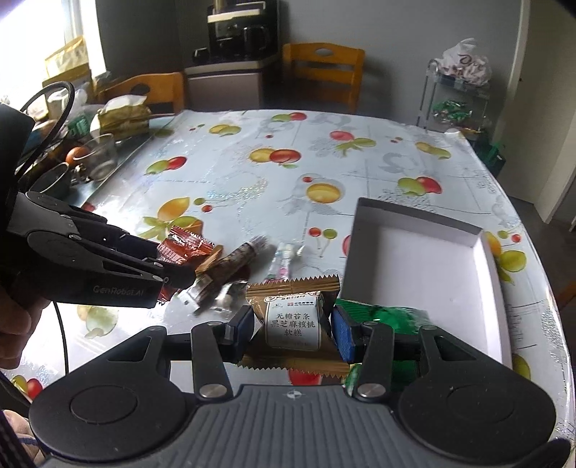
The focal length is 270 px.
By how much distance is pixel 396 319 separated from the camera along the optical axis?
0.657 feet

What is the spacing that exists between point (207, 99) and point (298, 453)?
143.2 cm

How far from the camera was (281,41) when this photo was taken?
1.158 meters

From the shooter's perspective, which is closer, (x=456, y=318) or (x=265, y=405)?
(x=265, y=405)

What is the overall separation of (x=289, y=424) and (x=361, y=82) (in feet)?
5.256

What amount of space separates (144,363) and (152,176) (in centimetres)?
51.9

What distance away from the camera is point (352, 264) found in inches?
12.68

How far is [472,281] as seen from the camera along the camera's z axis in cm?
30.1

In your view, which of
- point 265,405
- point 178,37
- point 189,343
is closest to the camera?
point 265,405

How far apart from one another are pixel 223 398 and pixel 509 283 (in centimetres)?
40.1

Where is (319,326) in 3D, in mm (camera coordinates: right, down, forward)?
(12, 37, 123)

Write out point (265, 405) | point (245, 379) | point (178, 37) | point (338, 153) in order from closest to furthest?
point (265, 405), point (245, 379), point (338, 153), point (178, 37)

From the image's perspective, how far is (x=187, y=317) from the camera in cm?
27.9

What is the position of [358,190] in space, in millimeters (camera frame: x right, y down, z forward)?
(106, -95, 432)

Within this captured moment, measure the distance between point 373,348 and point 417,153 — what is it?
57.3 cm

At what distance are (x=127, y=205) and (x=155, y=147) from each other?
22.8 centimetres

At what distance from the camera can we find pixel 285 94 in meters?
1.310

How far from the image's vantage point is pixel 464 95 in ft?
3.477

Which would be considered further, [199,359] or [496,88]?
[496,88]

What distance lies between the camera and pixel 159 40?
1.041 meters

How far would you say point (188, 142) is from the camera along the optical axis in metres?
0.573

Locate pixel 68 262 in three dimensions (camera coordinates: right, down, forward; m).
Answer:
(-0.107, 0.007, 0.094)
